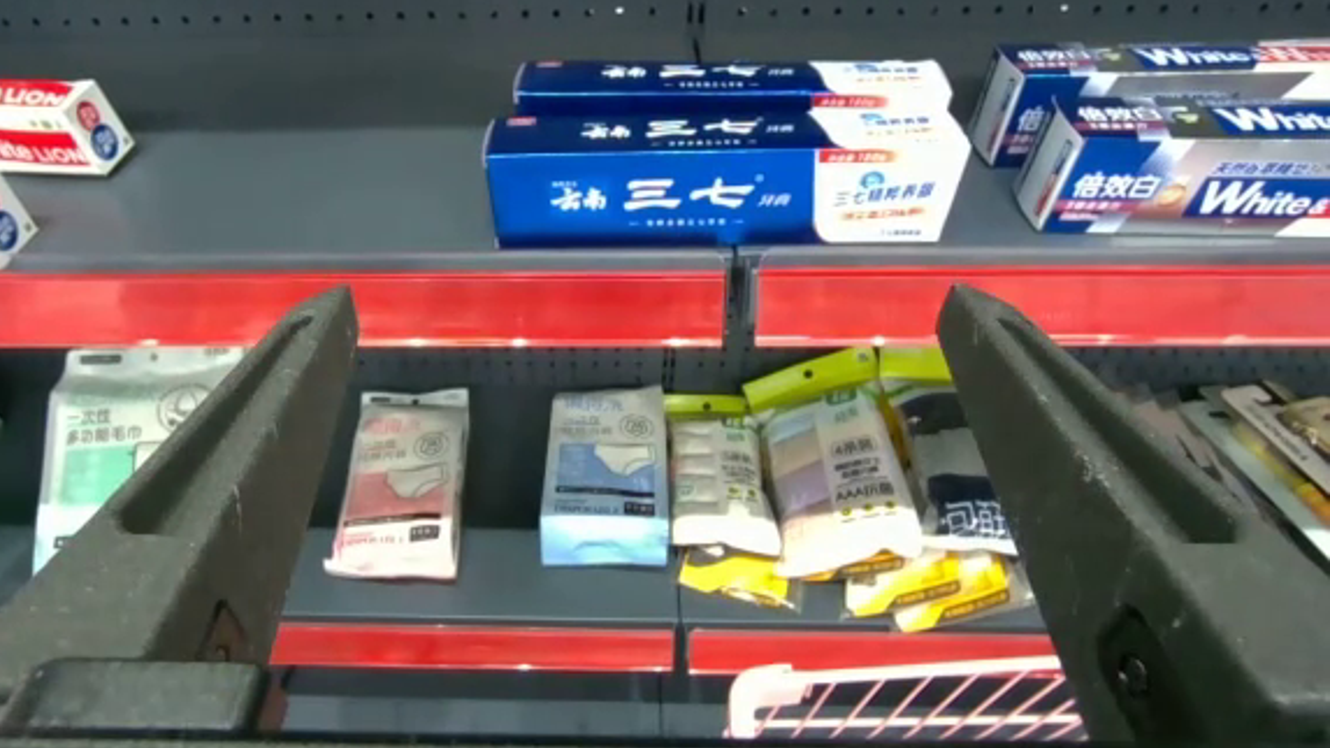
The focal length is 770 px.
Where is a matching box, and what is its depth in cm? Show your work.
Pixel: (1168, 166)
Edge pixels: (1172, 234), (1174, 102)
Apparent span = √((1174 − 1172)² + (234 − 102)²) = 132 px
Physical span ≈ 6.7 cm
Distance = focal length × physical span ÷ apparent span = 770 × 6.7 ÷ 132 = 39.1 cm
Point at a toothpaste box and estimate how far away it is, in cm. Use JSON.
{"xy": [22, 126], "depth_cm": 43.7}
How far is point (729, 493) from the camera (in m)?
0.740
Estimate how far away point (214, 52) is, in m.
0.620
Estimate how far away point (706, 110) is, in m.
0.389
